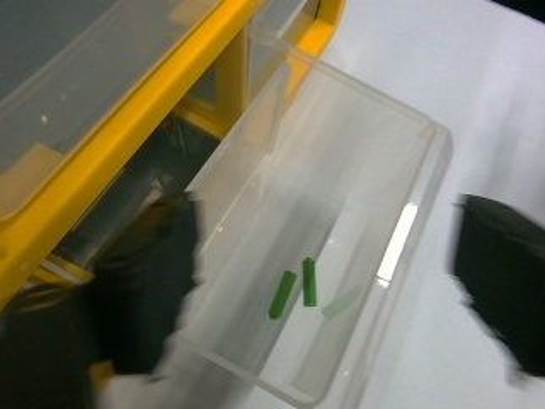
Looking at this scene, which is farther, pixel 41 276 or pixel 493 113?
pixel 493 113

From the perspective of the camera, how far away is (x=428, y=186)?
0.449 ft

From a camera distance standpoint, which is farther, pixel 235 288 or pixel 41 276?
pixel 235 288

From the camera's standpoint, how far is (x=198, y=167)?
0.803ft

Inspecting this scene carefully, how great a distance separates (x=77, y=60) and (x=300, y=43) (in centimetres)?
20.7

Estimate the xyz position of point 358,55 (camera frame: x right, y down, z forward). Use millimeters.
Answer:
(71, -123, 300)

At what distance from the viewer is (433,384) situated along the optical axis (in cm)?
20.3

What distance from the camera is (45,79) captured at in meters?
0.086

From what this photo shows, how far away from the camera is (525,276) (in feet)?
0.218

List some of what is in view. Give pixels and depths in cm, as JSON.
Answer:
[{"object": "drawer", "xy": [407, 171], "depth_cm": 14.7}]

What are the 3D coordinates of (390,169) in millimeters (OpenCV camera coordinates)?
(60, -18, 184)

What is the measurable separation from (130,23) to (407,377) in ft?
0.696

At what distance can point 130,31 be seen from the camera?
0.338 feet

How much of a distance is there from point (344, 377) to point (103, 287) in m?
0.073

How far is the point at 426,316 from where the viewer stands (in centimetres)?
21.8

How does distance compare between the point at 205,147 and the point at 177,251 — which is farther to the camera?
the point at 205,147

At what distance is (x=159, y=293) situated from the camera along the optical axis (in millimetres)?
69
